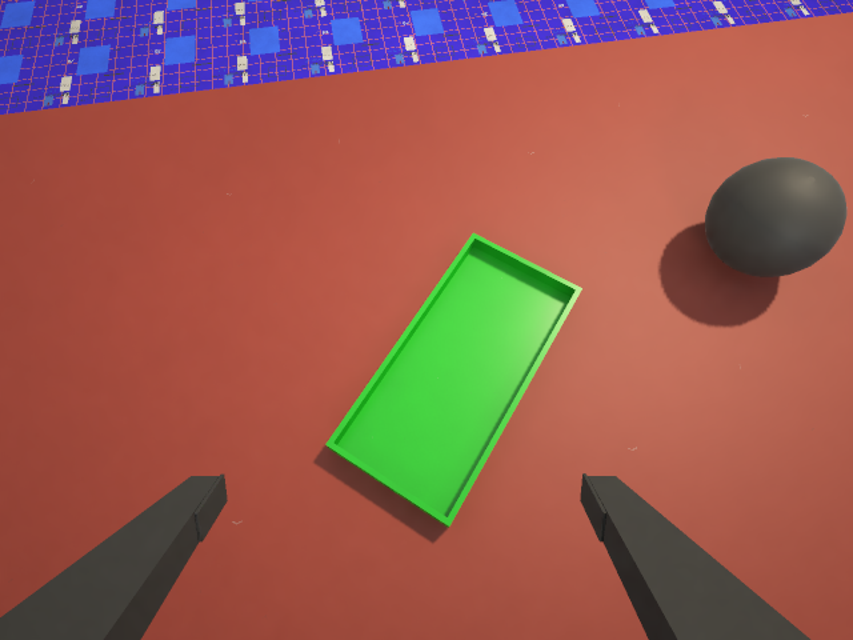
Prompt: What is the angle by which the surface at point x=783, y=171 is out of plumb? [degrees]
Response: 67°

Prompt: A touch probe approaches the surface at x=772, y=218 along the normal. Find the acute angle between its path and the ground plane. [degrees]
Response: 42°

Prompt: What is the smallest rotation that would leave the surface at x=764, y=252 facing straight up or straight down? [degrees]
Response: 77°

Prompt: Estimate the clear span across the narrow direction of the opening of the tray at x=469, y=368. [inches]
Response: 2.2 inches

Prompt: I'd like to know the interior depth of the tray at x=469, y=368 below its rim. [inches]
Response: 0.3 inches

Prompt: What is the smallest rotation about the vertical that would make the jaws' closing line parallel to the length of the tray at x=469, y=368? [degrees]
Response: 58°

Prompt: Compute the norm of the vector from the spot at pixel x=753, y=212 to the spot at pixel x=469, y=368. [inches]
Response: 5.7 inches

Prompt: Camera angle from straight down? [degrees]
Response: 25°

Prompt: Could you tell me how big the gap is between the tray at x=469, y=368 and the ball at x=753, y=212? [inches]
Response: 2.7 inches

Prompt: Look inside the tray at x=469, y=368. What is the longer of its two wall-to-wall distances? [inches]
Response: 4.9 inches

